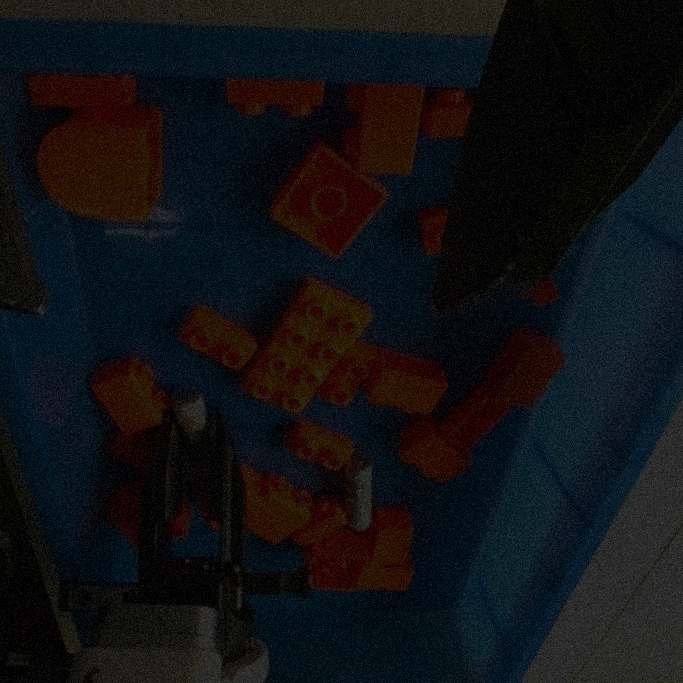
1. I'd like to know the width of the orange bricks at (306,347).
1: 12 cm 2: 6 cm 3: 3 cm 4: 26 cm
3
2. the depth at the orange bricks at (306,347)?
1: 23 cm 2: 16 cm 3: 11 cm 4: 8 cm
1
